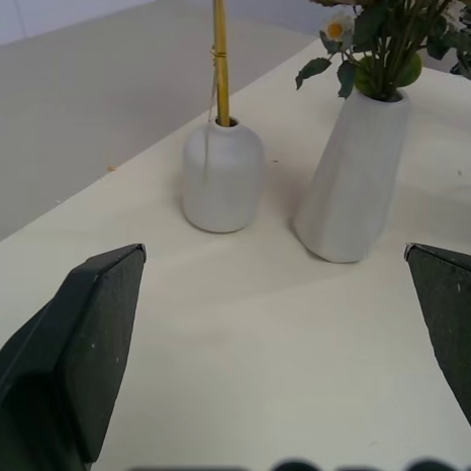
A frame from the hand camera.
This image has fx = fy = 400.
From the image, the width of the shorter vase at <223, 162> is estimated at 2.6 in.
From the image, the width of the tall vase at <341, 218> is estimated at 2.4 in.
